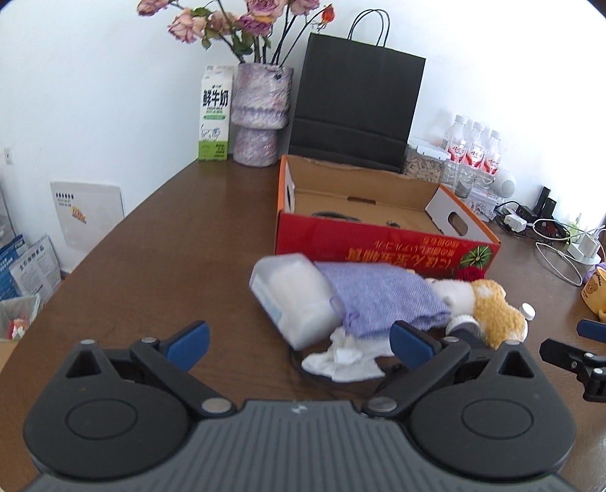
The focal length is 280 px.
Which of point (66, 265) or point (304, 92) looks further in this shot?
point (66, 265)

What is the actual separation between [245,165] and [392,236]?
1.435 feet

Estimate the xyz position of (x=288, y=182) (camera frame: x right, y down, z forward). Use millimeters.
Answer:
(-19, -117, 459)

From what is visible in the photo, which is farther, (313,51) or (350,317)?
(313,51)

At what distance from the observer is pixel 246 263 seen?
1.138 ft

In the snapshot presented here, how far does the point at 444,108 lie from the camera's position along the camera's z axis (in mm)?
605

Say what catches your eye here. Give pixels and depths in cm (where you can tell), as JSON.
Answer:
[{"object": "purple cloth", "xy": [379, 299], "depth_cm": 23.8}, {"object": "black paper bag", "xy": [356, 110], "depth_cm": 54.6}, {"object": "open red cardboard box", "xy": [383, 250], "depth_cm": 34.4}, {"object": "yellow mug", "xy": [595, 291]}, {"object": "clear plastic tub", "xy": [292, 299]}, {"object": "milk carton", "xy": [215, 119], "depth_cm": 59.3}]

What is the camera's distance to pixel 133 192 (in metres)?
0.82

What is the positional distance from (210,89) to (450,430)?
0.69 m

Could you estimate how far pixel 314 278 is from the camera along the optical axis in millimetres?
266

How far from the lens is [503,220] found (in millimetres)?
636

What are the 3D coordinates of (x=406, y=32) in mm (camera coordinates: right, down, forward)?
(263, -549, 504)

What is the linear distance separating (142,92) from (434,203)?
835 mm

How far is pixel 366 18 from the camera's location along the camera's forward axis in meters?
0.49

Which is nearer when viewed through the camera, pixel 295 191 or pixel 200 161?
pixel 295 191

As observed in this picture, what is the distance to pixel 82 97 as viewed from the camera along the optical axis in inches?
24.67

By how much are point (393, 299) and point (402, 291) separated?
1.7 cm

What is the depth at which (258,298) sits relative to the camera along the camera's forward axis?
0.26 m
